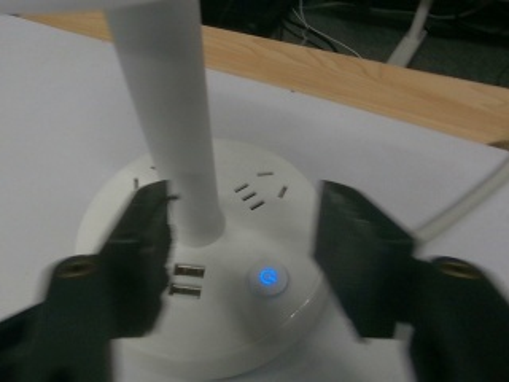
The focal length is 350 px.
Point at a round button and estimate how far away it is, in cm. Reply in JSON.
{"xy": [268, 276], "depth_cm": 13.6}
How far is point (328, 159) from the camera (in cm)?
21.2
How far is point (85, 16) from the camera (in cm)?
40.2
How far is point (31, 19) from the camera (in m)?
0.40
